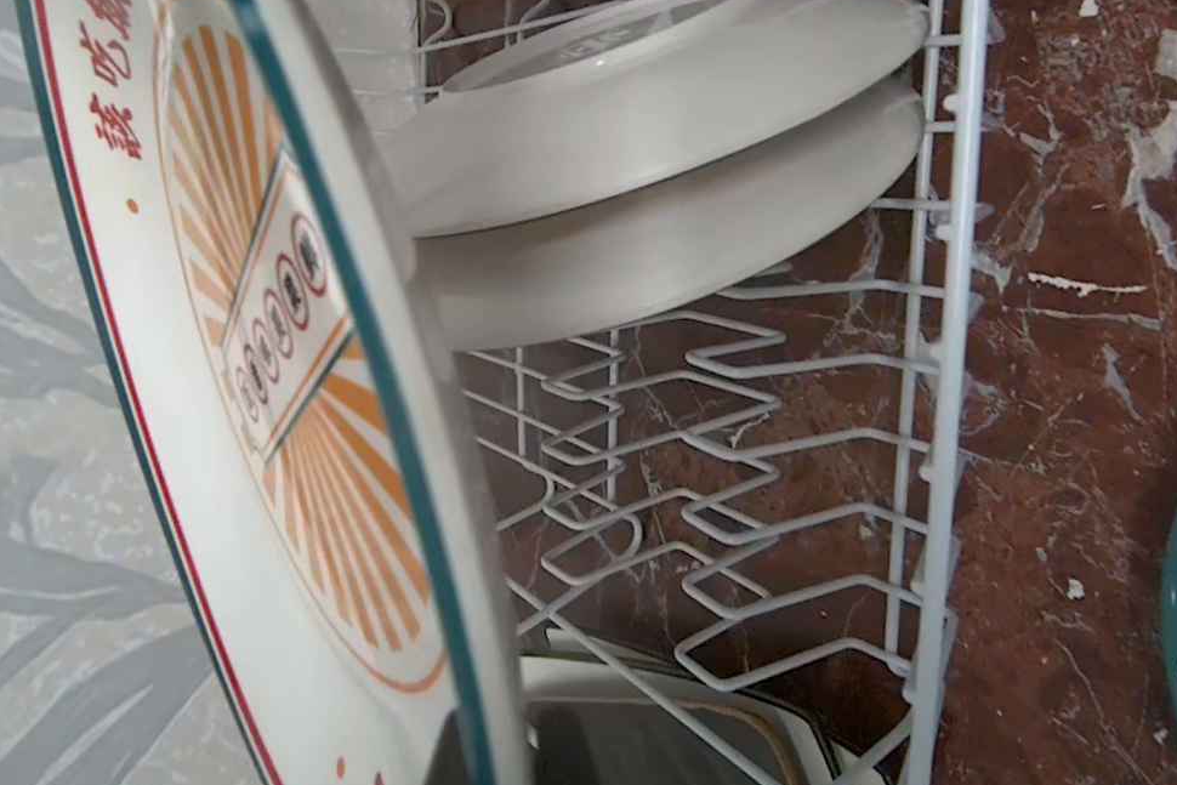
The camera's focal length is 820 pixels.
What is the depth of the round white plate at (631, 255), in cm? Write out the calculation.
Actual size ≈ 2.7 cm
Opposite edges: (666, 180), (706, 294)
Size in the image = sqrt((706 - 666)^2 + (294 - 180)^2) = 121 px
Depth = focal length * actual size / size in the image = 820 * 2.7 / 121 = 18.3 cm
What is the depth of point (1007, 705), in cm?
28.6
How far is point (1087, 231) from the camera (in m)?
0.254
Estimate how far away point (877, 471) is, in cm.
31.7
